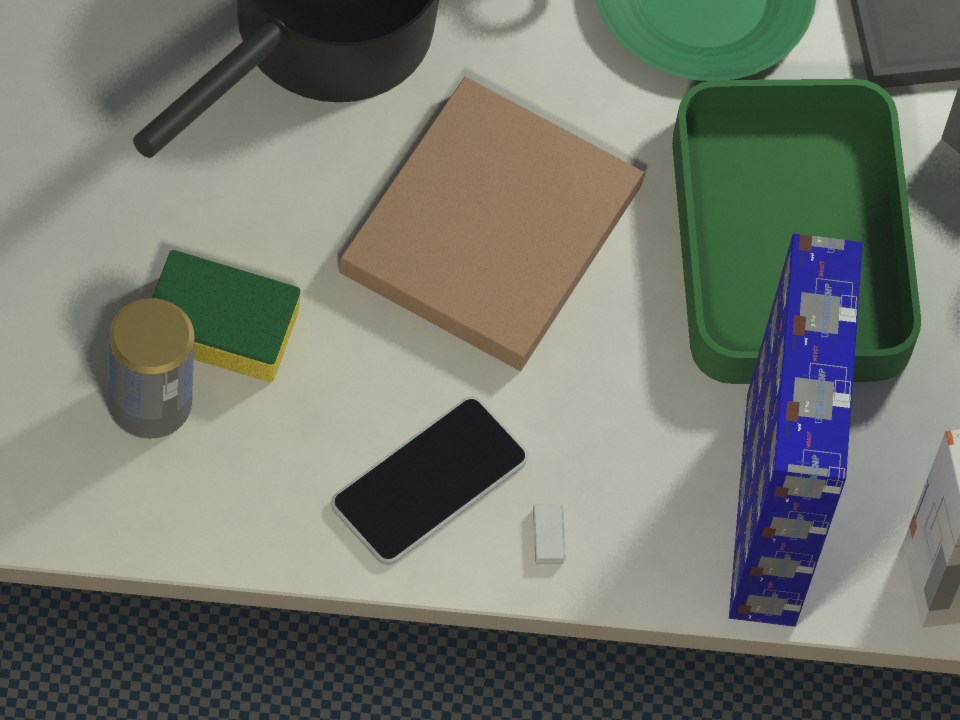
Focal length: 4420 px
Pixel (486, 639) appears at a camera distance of 4.2 m.
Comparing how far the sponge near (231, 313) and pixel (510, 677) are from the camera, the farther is pixel (510, 677).
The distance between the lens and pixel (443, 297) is 3.6 m.
